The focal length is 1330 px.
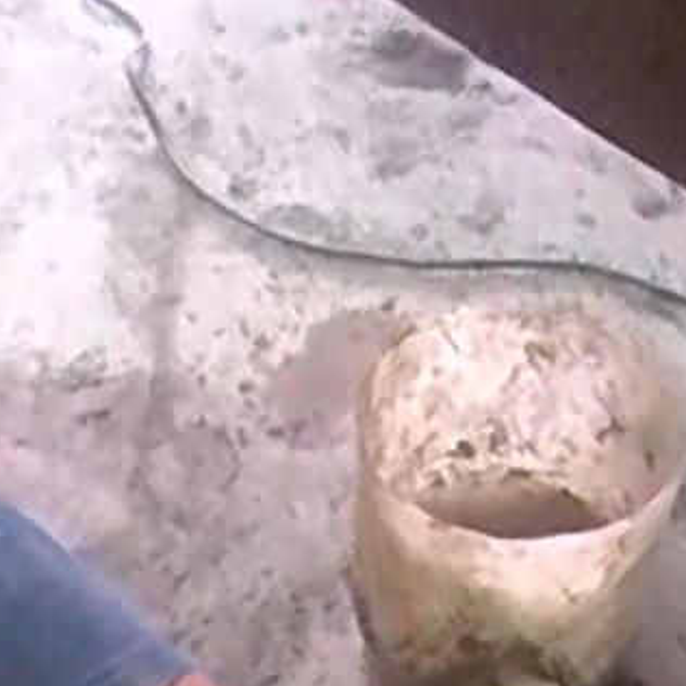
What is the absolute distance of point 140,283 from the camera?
92.8 cm

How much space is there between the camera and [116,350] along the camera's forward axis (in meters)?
0.88

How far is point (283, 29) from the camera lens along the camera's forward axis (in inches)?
46.55

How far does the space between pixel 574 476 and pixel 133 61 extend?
23.34 inches

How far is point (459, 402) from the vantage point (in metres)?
0.71

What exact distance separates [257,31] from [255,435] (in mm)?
486

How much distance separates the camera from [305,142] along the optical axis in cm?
106.4

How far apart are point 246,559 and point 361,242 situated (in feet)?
0.99

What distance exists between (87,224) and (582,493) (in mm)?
439

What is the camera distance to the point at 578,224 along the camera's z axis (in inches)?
38.65

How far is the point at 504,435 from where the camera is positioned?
28.71 inches

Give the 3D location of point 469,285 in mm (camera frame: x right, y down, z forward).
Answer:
(87, -39, 915)

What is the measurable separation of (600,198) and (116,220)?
0.36 meters

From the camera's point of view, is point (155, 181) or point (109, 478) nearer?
point (109, 478)

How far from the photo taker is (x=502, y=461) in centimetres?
73.8

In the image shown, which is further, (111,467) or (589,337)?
(111,467)

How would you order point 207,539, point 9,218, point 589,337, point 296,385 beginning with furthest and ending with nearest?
1. point 9,218
2. point 296,385
3. point 207,539
4. point 589,337

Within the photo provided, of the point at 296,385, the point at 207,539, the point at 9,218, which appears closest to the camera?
the point at 207,539

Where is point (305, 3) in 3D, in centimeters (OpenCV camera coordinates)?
(-3.3, -30.1, 121.2)

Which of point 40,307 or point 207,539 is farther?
point 40,307

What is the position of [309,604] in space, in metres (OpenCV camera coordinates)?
(-0.019, 0.143, 0.719)

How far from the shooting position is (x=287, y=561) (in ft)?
2.46

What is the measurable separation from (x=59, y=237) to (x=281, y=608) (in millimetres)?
361
